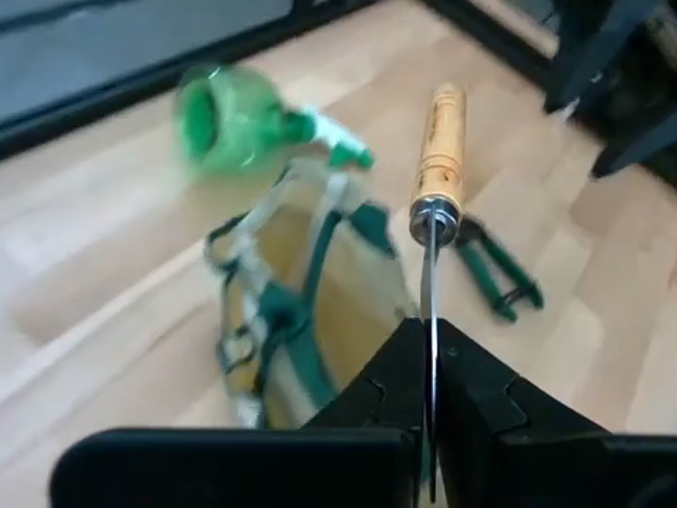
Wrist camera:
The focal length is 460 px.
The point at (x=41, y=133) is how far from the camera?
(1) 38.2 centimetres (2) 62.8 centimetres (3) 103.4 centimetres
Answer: 1
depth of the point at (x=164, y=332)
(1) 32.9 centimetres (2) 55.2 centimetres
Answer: 1
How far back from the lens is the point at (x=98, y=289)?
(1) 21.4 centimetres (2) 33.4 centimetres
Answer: 2
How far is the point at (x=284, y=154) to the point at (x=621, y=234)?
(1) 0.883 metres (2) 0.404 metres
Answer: 2
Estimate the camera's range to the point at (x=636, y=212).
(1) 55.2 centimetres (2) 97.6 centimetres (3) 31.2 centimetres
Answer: 1
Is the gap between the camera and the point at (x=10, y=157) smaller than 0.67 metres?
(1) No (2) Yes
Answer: 2
